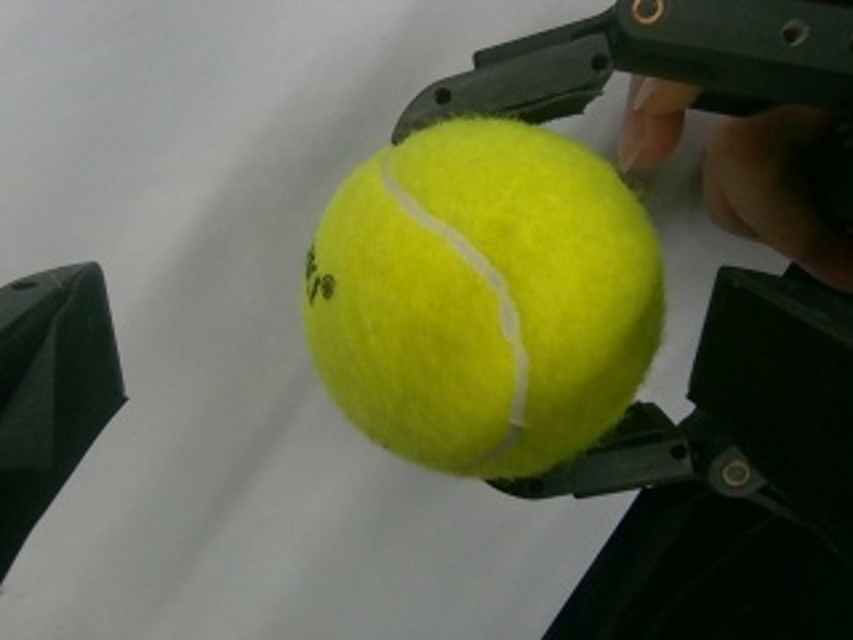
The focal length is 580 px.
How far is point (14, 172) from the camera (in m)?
0.167
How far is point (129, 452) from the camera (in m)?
0.183
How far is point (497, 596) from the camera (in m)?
0.209
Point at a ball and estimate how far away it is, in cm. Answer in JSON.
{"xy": [486, 297], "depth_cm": 8.4}
